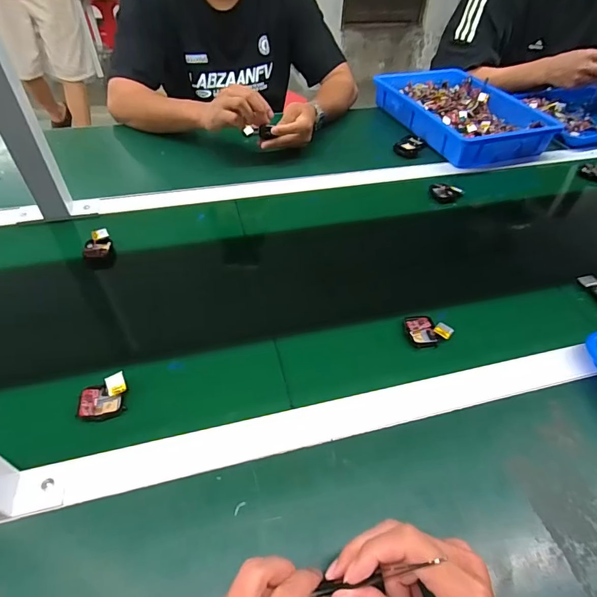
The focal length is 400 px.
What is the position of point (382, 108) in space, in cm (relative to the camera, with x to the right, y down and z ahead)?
(19.8, -45.1, 94.1)

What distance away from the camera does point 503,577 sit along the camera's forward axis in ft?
1.066

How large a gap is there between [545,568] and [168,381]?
38.7cm

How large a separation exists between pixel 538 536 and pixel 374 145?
0.715 metres

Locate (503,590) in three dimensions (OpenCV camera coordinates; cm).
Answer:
(16.4, 23.4, 31.9)

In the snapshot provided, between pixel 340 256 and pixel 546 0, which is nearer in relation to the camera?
pixel 340 256

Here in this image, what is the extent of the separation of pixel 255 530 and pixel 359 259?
0.410 meters

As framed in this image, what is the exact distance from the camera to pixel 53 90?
2099 millimetres

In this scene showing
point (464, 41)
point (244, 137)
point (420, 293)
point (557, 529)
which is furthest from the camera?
point (464, 41)

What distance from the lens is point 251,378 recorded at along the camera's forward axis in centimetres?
44.8

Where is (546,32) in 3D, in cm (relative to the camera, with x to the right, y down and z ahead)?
(67.5, -72.5, 108.1)

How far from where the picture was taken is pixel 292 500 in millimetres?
357

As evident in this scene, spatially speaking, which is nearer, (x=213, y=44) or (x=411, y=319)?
(x=411, y=319)

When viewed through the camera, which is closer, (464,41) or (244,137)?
(244,137)

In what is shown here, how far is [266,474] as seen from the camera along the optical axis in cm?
36.9

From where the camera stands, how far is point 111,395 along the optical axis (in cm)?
41.4

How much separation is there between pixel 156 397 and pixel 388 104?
2.718 ft

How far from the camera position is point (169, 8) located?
826 mm

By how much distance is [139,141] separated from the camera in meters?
0.871

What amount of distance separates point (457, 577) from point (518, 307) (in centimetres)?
33.6

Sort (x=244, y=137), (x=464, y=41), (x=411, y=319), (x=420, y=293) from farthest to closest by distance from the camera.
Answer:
(x=464, y=41) → (x=244, y=137) → (x=420, y=293) → (x=411, y=319)

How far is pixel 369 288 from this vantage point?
0.623 meters

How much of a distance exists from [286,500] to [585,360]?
387 mm
